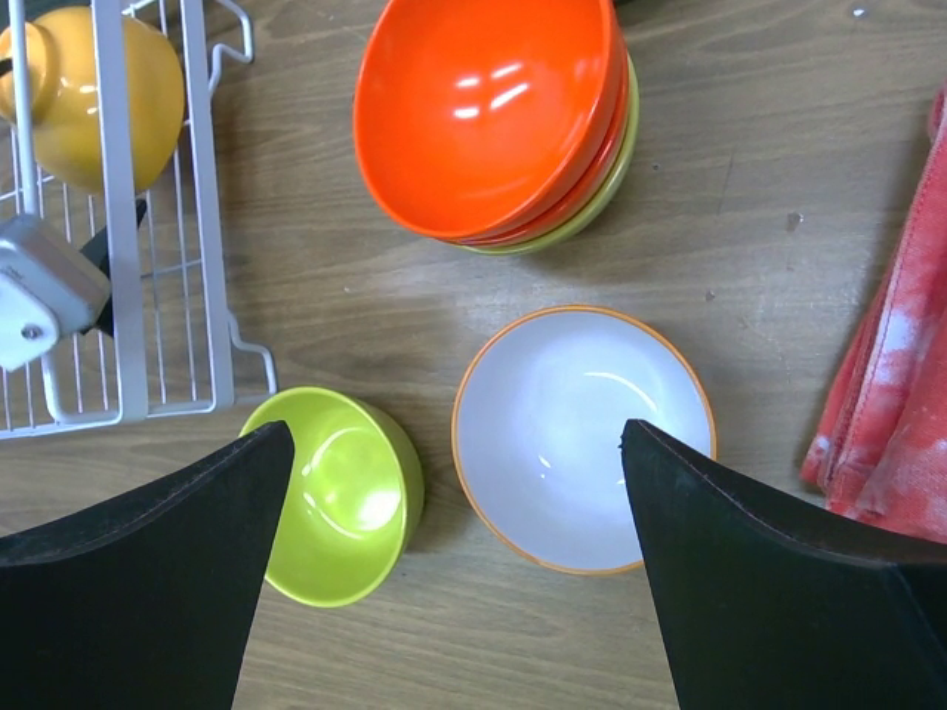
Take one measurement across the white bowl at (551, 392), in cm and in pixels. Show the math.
Actual size: about 11.0 cm
Edges: (503, 540), (648, 327)
Apparent size = sqrt((648 - 503)^2 + (540 - 327)^2) = 258 px
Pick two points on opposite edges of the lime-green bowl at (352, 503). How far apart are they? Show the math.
Actual size: about 10.6 cm
Edges: (321, 390), (355, 599)
Apparent size = sqrt((355 - 321)^2 + (599 - 390)^2) = 212 px
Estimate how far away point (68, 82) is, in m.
0.300
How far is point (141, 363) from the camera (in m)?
0.283
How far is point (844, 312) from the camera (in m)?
0.248
